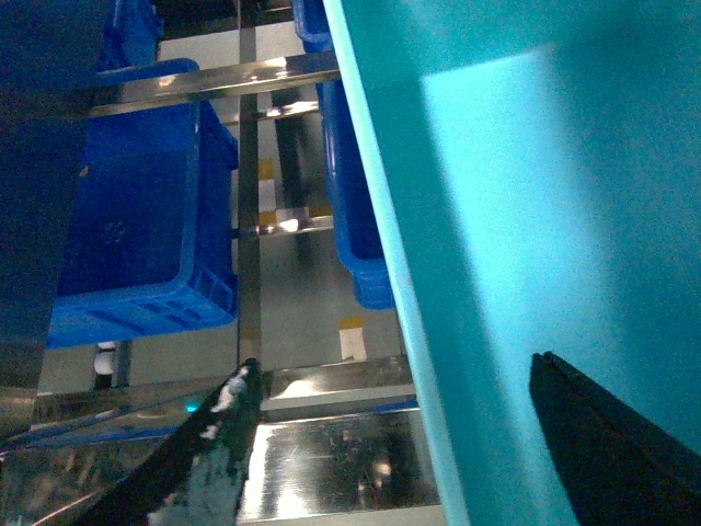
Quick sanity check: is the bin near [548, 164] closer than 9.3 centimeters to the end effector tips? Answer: no
